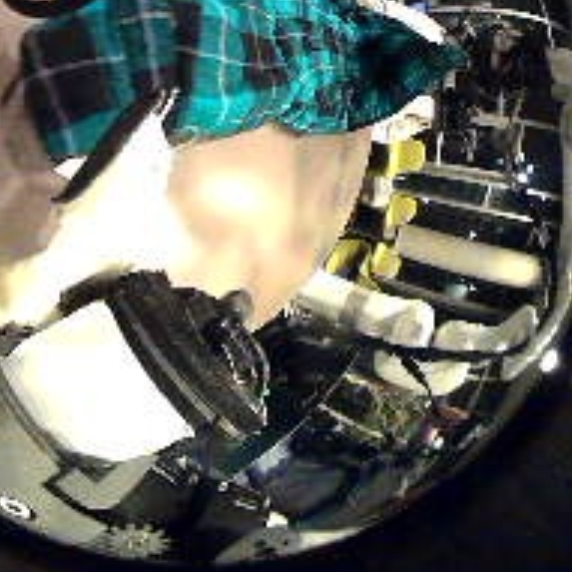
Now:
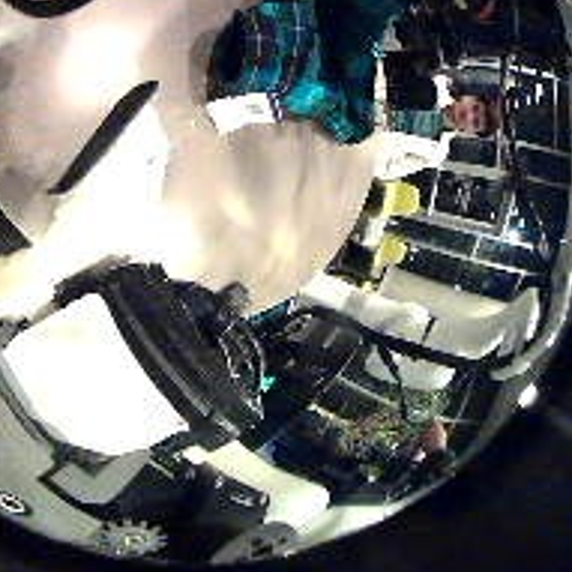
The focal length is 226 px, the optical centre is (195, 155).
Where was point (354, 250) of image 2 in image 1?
[364, 213]
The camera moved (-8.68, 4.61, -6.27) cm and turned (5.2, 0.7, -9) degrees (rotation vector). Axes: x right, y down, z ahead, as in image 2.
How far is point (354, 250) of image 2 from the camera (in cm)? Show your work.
In image 1: (364, 213)
Lens distortion: too large to triangulate
Estimated depth ≈ 269.1 cm
